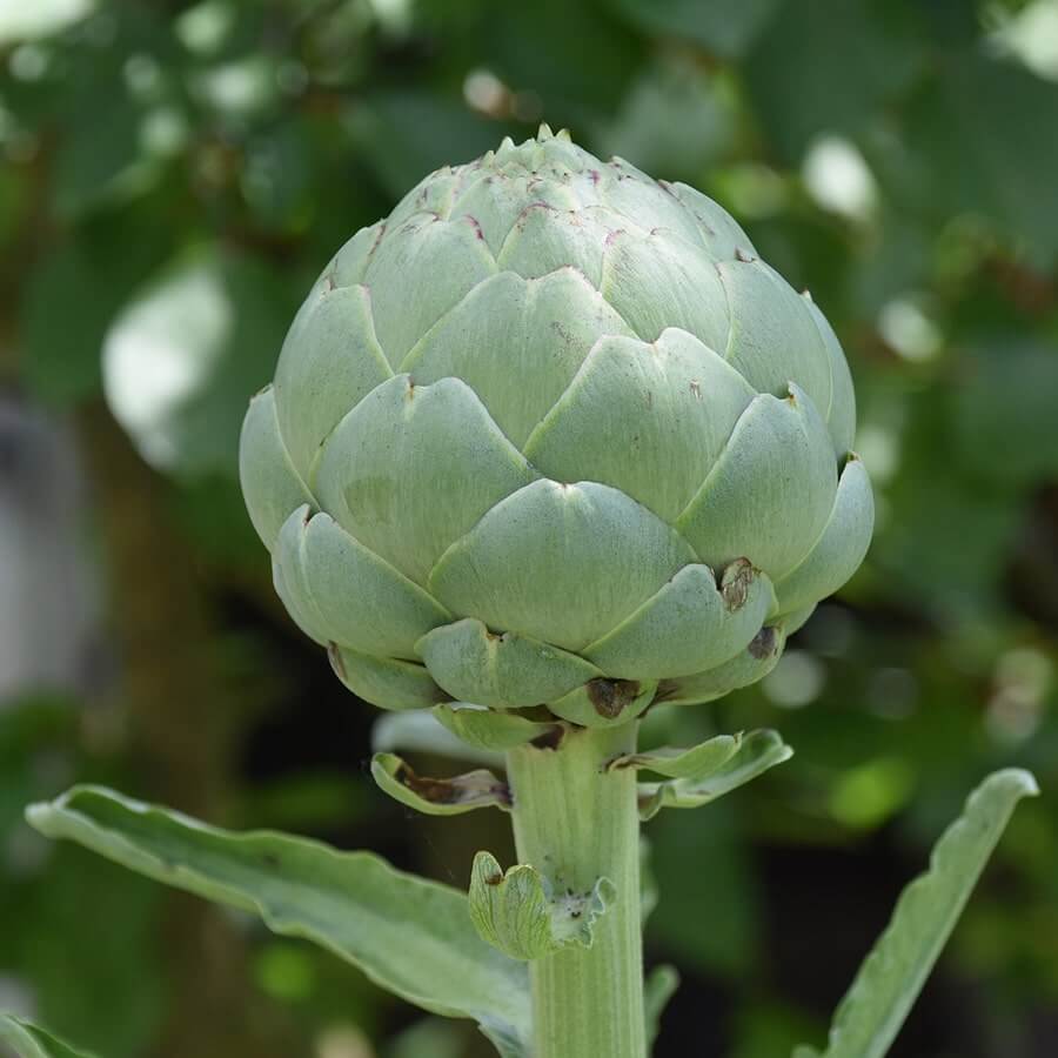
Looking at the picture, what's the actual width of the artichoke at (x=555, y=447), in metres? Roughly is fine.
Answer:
0.10 m
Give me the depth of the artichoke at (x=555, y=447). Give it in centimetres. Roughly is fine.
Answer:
41 cm
